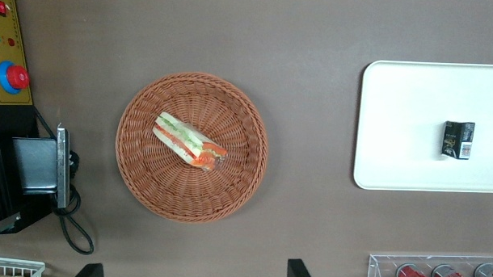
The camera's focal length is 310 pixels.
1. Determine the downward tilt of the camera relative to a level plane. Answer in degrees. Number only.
84
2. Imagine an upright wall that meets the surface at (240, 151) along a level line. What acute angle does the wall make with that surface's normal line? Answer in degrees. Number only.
9
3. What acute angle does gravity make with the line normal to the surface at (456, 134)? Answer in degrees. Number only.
88
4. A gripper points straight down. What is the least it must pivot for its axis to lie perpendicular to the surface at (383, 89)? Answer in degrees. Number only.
0
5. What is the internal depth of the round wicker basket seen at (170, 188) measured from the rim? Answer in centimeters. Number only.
4
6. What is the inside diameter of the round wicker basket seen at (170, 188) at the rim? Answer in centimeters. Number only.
27
